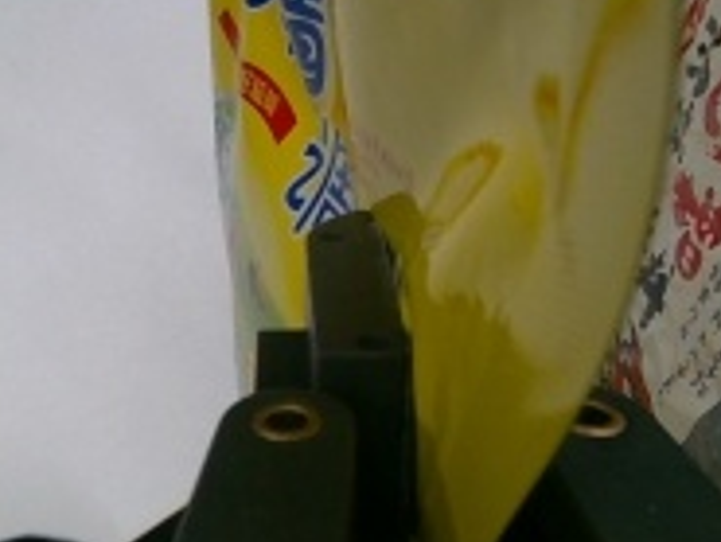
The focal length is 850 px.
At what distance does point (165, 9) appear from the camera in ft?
1.675

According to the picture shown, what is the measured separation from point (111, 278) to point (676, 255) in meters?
0.245

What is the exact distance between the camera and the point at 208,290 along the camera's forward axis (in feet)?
1.232

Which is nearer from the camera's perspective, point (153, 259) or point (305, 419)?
point (305, 419)

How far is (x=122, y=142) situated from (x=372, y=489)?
37.6 centimetres

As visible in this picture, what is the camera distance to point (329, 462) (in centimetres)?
6.8

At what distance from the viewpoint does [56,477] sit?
308 mm

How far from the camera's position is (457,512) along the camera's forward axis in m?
0.076

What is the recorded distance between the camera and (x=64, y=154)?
1.359ft

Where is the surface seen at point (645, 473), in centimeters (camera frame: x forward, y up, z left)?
(6.7, -1.5, -2.2)

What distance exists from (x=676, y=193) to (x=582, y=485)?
166 millimetres

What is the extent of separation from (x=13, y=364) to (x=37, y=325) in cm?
2.1

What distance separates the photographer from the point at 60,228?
1.257 feet

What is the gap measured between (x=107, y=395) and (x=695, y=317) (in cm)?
22.4

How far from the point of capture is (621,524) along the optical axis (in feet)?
0.201

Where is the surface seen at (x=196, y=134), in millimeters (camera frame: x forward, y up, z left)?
(441, 72, 87)

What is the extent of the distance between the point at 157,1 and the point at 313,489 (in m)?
0.503

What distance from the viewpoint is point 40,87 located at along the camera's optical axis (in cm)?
44.4

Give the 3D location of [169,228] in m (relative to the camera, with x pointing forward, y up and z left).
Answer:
(0.395, 0.021, 0.090)
